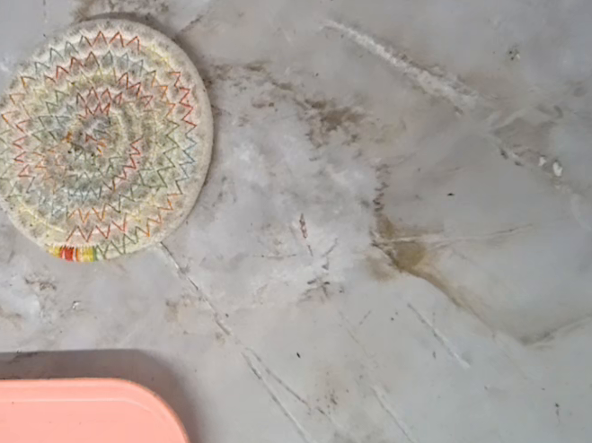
From where the picture was taken, pixel (495, 140) is about 26 cm away.
From where the picture was taken, pixel (260, 34) is about 27 cm away.
From where the picture was taken, pixel (98, 327) is about 25 cm away.
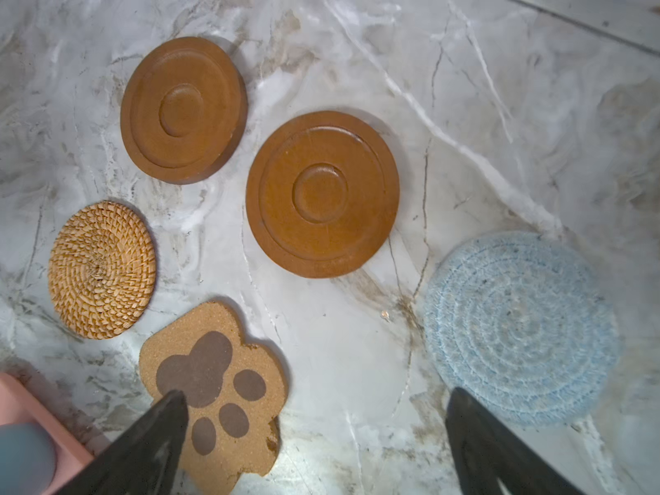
From where the picture was taken, pixel (153, 472) is about 8 cm away.
From where the picture was taken, the blue woven round at (521, 328) is about 17 cm away.
From where the picture was taken, pixel (302, 406) is about 19 cm away.
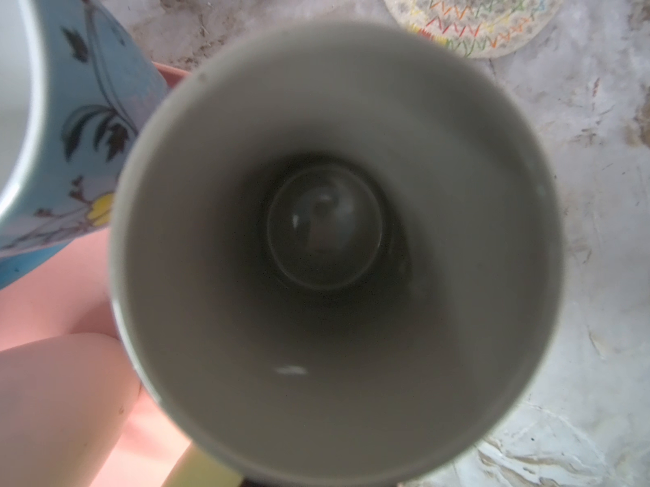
From where the picture was taken, pixel (641, 391) is about 18 cm away.
From where the picture was taken, pixel (460, 24) is about 15 cm away.
From where the picture was taken, pixel (505, 82) is about 16 cm away.
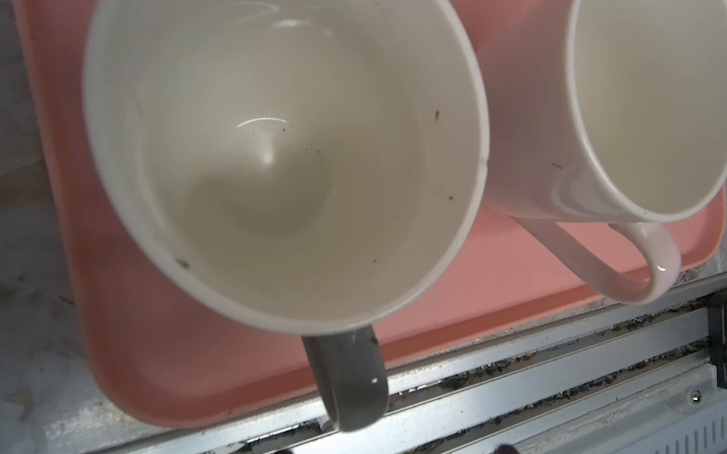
From where the picture was taken, pixel (560, 33) is about 10 cm away.
From where the picture was taken, the pink cup at (654, 71) is about 15 cm away.
From where the picture was taken, the grey cup at (286, 114) is about 16 cm away.
